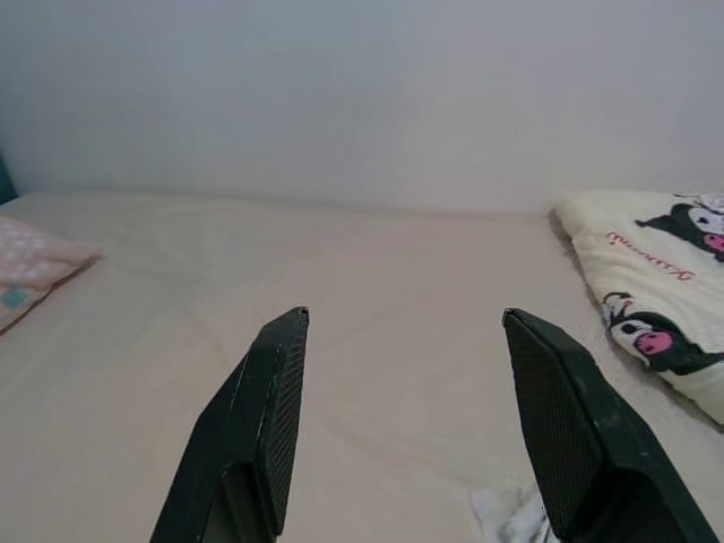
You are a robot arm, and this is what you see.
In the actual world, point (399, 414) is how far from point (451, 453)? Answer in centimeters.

7.6

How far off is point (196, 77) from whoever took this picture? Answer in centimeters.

90.9

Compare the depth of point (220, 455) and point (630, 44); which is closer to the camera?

point (220, 455)

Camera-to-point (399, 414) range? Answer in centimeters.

55.6

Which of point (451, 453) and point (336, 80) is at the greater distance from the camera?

point (336, 80)

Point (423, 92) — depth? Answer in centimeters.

89.6

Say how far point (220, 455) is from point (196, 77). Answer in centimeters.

98.4

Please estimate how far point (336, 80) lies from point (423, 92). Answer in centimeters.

17.2

